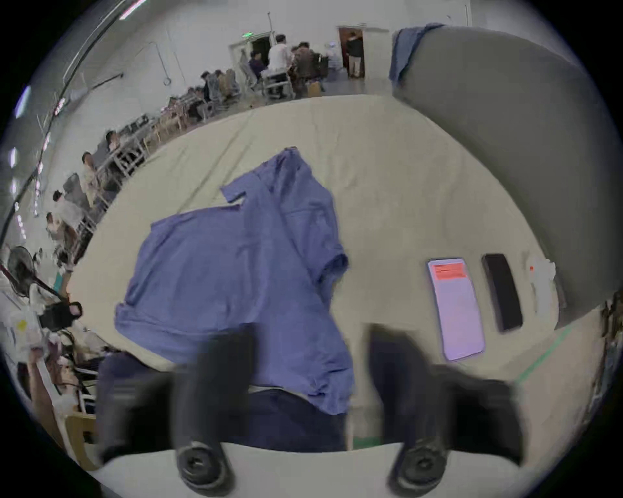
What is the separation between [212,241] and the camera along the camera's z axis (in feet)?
1.189

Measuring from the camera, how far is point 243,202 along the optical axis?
41.0 cm

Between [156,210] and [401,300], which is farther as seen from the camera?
[156,210]

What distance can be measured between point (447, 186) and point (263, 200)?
445 millimetres

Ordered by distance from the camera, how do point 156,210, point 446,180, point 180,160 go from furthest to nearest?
point 180,160
point 156,210
point 446,180

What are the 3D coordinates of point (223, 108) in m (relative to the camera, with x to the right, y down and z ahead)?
(-2.242, -3.570, 3.433)

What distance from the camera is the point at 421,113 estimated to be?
663mm

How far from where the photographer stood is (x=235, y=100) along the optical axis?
12.714 feet

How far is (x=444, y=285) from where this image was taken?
243mm

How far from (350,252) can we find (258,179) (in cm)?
29.6

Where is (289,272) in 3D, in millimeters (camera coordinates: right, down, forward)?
(-35, 38, 289)

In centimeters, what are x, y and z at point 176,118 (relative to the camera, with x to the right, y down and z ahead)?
(-361.5, -349.8, 319.5)

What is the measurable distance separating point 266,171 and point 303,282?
32.1 centimetres

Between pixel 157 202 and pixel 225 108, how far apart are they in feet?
15.647

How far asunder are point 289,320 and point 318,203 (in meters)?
0.229

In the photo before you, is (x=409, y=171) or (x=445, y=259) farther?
(x=409, y=171)

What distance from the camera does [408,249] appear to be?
0.955 ft

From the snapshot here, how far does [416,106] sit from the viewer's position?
0.680m

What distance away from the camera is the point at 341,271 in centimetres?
28.6

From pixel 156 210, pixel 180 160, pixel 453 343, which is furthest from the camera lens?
pixel 180 160

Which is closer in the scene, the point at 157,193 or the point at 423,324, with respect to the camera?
the point at 423,324

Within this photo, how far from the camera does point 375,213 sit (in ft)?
1.124

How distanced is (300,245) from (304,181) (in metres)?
0.178
